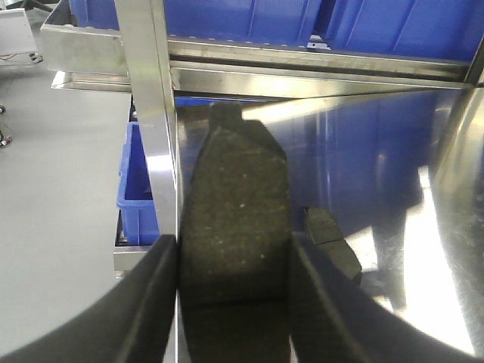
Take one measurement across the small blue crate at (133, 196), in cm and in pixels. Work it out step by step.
Actual size: about 26.3 cm
Edges: (124, 145), (143, 244)
Size in the image = sqrt((143 - 124)^2 + (244 - 145)^2) = 101 px
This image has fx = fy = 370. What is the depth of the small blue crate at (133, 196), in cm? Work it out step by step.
Depth = focal length * actual size / size in the image = 370 * 26.3 / 101 = 96.3 cm
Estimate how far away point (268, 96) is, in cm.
64.8
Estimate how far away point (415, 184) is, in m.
0.485
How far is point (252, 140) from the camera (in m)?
0.113
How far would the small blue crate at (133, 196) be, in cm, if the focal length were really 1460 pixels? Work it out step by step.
Depth = focal length * actual size / size in the image = 1460 * 26.3 / 101 = 380.2 cm
